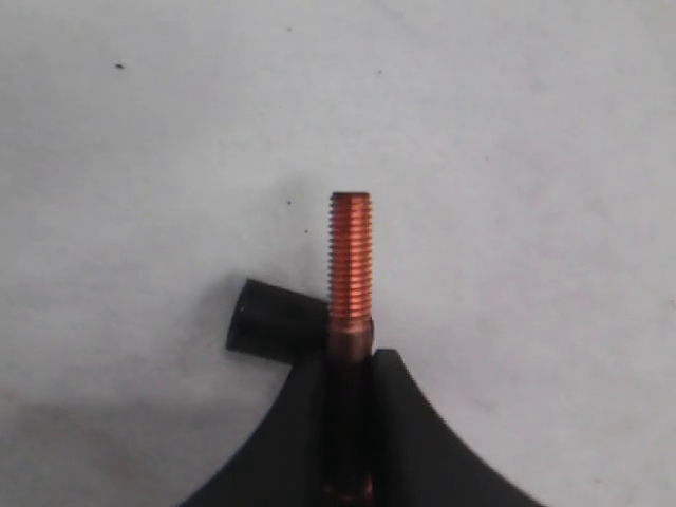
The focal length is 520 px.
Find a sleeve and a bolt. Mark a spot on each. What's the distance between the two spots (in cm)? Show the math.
Sleeve: pixel (261, 315), depth ≈ 13.2 cm
Bolt: pixel (351, 259), depth ≈ 10.5 cm
Offset across the image ≈ 2.7 cm
Depth offset = 13.2 - 10.5 = 2.7 cm
Straight-line distance = √(offset across the image² + depth offset²) = √(2.7² + 2.7²) = 3.8 cm
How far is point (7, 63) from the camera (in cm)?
12.1
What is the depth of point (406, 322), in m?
0.15
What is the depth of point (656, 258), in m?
0.16
